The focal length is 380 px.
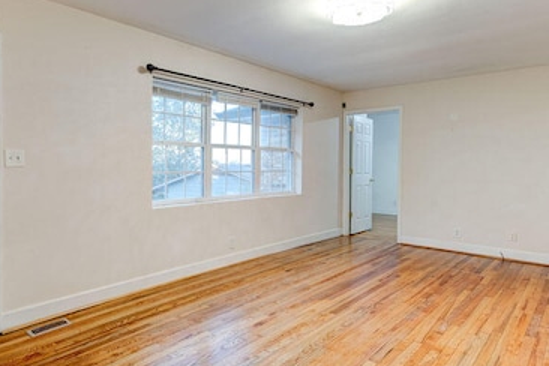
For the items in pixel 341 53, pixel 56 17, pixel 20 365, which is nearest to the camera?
pixel 20 365

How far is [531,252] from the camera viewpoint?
207 inches

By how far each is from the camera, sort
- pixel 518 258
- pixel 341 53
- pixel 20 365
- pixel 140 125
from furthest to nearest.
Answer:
pixel 518 258, pixel 341 53, pixel 140 125, pixel 20 365

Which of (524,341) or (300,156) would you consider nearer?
(524,341)

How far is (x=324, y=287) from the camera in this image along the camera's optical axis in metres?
3.80

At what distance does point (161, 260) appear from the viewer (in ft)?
11.8

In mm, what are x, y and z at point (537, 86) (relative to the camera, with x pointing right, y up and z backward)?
(3083, 1183, -5131)

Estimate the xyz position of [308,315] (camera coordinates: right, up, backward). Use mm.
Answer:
(225, -1026, -3072)

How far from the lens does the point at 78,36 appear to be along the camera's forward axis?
9.14ft

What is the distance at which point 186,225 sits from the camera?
385 centimetres

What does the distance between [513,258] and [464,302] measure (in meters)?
2.16

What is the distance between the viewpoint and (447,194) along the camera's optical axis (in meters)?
5.76

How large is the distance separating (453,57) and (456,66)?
18.5 inches

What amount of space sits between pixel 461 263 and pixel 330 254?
1517mm

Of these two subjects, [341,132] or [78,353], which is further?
[341,132]

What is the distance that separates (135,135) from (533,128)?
4.73m

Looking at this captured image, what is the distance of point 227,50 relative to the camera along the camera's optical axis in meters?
4.00

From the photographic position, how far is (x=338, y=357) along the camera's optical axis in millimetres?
2456

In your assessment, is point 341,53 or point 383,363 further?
point 341,53

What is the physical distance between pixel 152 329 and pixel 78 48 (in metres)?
2.24

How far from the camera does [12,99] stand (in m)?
2.41

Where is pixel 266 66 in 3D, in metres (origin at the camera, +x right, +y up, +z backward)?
(-0.15, 1.46, -4.75)

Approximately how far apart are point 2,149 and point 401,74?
476 cm
